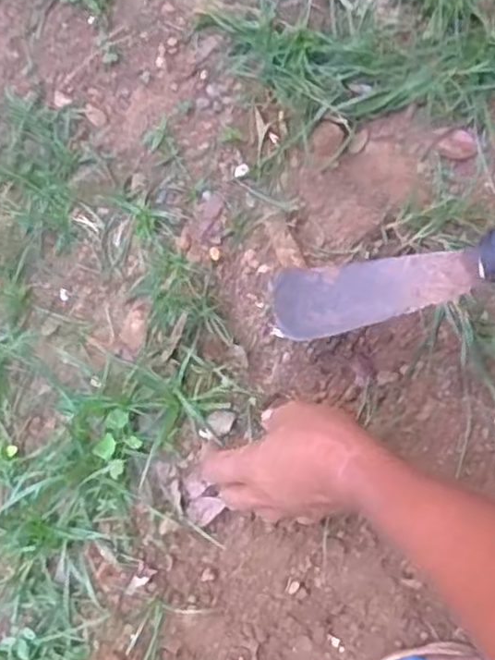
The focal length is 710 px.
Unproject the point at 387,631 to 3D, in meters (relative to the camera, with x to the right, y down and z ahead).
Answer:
(0.106, 0.228, 0.511)

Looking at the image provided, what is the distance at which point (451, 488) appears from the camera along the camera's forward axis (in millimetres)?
336

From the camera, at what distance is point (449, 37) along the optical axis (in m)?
0.61

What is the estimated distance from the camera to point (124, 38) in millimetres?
683

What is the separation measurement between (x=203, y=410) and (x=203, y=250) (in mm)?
142

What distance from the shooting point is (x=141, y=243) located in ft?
2.00

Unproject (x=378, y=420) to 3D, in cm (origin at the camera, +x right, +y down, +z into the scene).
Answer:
(10.6, 7.3, 55.4)

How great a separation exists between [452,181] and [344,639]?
39.3 cm

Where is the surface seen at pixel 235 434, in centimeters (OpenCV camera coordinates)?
(-0.7, 8.4, 55.3)

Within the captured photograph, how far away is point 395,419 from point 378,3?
38.8 centimetres

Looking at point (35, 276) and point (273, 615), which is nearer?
point (273, 615)

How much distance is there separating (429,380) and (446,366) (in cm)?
1.9

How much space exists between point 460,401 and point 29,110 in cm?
44.9

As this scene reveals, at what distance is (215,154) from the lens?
2.099 ft

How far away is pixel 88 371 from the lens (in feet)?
1.85

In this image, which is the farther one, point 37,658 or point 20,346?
point 20,346

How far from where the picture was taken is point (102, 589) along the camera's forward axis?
0.53 meters

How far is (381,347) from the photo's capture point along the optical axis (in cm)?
58.0

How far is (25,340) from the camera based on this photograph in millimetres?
580

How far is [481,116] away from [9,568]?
541 millimetres
